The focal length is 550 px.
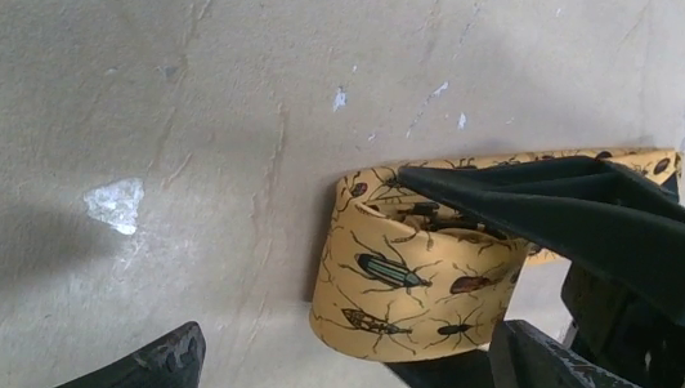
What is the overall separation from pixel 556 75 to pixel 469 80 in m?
0.070

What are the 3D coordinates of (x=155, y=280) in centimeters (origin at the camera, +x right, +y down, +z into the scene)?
(-6.0, 2.8, 18.2)

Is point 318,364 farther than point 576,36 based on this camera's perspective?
No

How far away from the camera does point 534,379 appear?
0.119 m

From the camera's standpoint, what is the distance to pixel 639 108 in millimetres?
358

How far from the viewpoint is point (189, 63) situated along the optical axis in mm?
171

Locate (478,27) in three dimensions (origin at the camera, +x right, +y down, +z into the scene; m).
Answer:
(0.059, -0.072, 0.242)

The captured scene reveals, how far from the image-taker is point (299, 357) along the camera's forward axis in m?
0.230

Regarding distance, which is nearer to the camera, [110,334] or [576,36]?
[110,334]

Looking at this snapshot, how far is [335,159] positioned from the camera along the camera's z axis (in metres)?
0.214

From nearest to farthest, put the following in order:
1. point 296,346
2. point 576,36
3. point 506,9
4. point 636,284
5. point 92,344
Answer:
point 636,284 < point 92,344 < point 296,346 < point 506,9 < point 576,36

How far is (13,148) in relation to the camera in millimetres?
149

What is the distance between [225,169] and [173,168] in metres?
0.018

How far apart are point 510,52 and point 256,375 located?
0.604 ft

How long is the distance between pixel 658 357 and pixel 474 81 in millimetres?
138

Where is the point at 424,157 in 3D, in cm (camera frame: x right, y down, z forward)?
(3.6, -1.6, 24.3)

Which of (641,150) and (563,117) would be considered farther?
(641,150)

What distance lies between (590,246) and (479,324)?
0.235ft

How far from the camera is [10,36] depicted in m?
0.143

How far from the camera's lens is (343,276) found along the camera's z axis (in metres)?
0.200

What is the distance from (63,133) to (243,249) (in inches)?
2.73

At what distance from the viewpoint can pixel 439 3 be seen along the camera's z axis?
22.5 centimetres

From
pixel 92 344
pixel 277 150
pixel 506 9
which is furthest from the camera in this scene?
pixel 506 9
